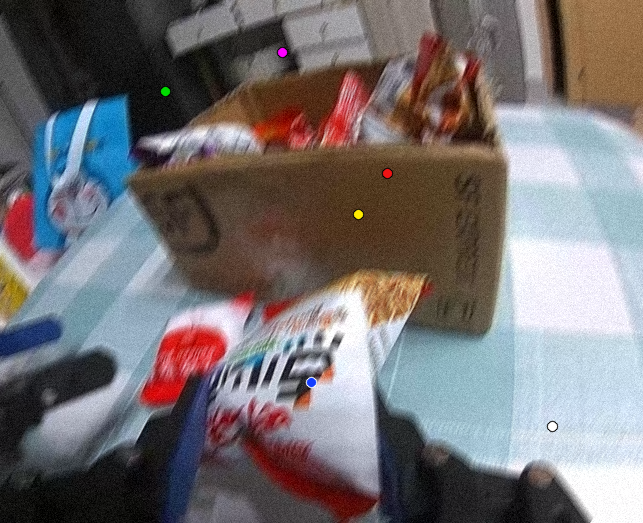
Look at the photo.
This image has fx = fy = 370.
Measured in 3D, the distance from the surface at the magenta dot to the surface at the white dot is 188.7 centimeters.
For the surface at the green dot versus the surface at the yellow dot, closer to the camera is the surface at the yellow dot.
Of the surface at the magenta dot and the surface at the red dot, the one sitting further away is the surface at the magenta dot.
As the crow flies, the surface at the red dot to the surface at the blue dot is 8.0 centimeters.
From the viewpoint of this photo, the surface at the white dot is 13.1 centimeters away.
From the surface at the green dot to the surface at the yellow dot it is 204.9 centimeters.
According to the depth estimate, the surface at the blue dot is 9.3 centimeters from the camera.
